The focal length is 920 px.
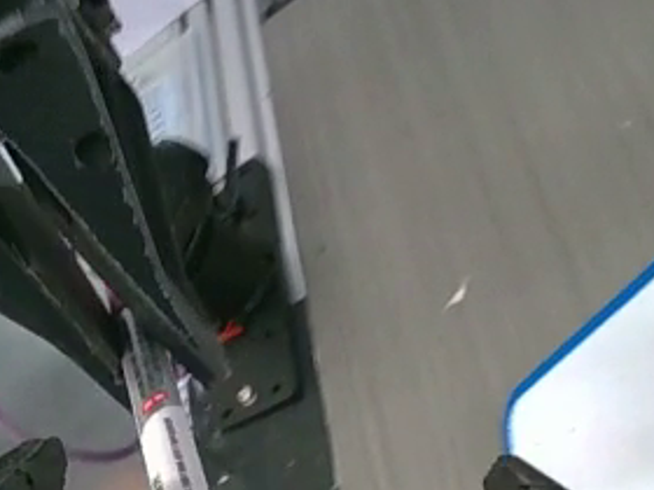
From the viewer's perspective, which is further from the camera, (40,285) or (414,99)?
(414,99)

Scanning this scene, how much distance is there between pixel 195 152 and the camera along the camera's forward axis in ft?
1.755

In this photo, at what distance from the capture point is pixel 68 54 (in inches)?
5.97

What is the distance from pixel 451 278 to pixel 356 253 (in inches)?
3.05

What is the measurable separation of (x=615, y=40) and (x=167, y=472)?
44.5 cm

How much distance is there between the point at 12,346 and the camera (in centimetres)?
76.7

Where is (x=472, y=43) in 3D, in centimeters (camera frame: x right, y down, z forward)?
(9.1, -12.6, 60.1)

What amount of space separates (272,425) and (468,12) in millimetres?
294

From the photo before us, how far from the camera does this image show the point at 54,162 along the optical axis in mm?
168

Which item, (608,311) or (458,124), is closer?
(608,311)

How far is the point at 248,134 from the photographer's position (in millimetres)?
693

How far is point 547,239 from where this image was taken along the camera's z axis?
1.647 ft

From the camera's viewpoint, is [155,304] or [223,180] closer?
[155,304]

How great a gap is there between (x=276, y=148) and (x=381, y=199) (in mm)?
118

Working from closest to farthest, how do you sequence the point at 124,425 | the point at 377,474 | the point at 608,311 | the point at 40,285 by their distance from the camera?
the point at 40,285 < the point at 608,311 < the point at 377,474 < the point at 124,425

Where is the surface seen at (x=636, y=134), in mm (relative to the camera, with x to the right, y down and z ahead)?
(162, -57, 499)

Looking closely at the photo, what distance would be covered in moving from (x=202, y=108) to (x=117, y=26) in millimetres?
522

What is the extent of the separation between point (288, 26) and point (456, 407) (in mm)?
365

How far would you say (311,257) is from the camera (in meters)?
0.603

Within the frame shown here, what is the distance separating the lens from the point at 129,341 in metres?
0.205

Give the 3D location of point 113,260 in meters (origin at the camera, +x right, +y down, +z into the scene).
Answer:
(-0.044, 0.003, 0.188)

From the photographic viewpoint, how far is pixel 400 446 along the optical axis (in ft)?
1.629

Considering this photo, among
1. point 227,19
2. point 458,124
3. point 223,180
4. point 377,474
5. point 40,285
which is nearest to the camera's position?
point 40,285
